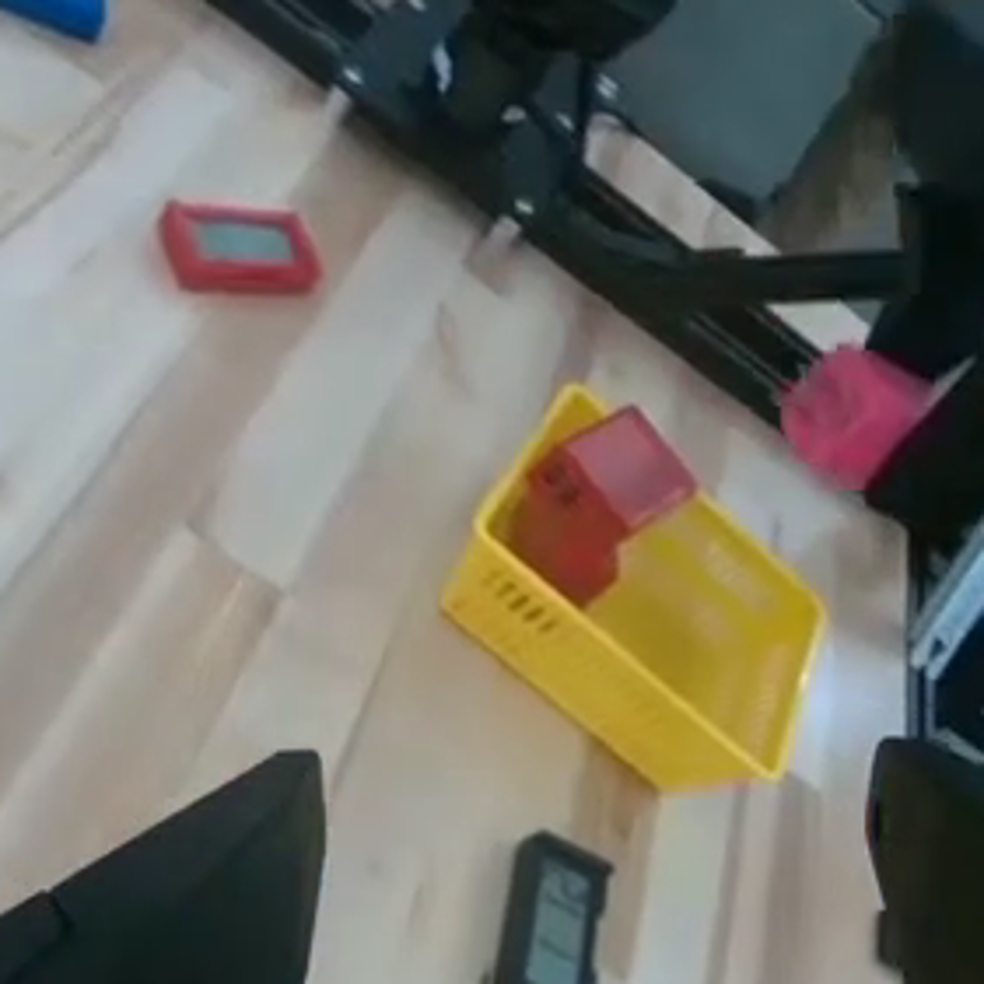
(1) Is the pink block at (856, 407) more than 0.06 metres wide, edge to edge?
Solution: no
